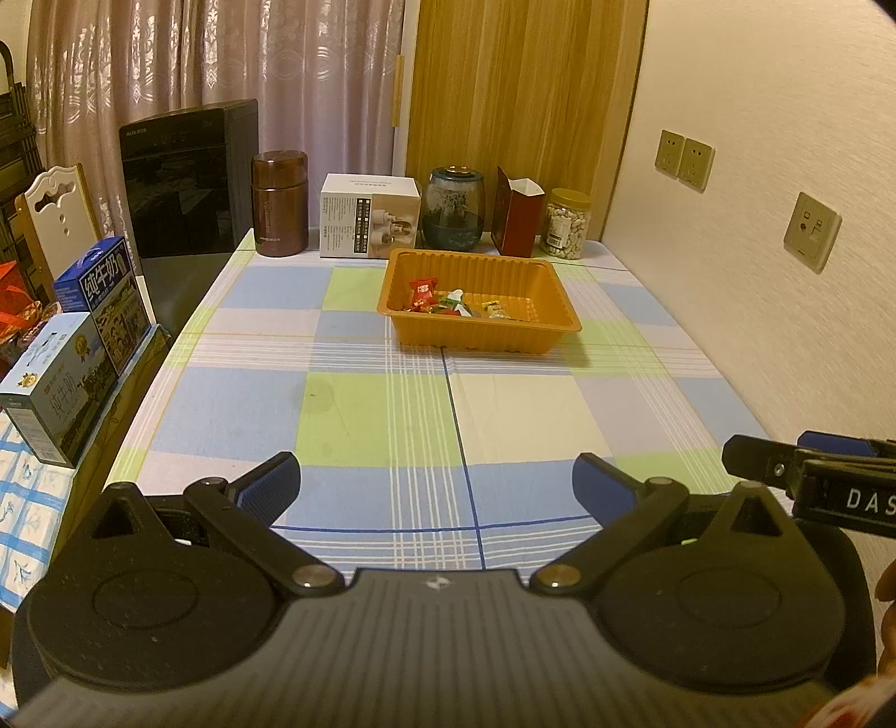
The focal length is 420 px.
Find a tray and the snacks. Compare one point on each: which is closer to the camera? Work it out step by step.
Tray: pixel (555, 331), depth ≈ 54.2 cm
Snacks: pixel (457, 300), depth ≈ 63.5 cm
Depths: 54.2 < 63.5
Closer: tray
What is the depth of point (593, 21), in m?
0.65
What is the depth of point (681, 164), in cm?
65.7
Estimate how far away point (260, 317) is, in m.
0.60
